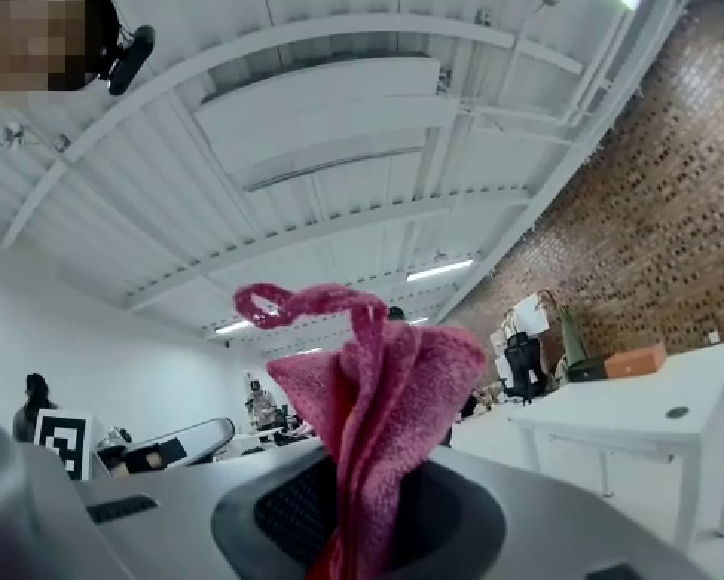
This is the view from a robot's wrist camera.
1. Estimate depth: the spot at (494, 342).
about 3.92 meters
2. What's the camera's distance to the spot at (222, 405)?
about 3.63 meters
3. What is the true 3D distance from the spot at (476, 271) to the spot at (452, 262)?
about 1.30 meters
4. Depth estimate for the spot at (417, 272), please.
about 3.53 meters
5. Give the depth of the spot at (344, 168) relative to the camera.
about 2.02 meters
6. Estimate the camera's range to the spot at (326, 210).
about 2.44 meters
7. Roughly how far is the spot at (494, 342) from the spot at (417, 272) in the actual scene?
about 2.15 meters
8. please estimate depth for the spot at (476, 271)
about 4.50 meters
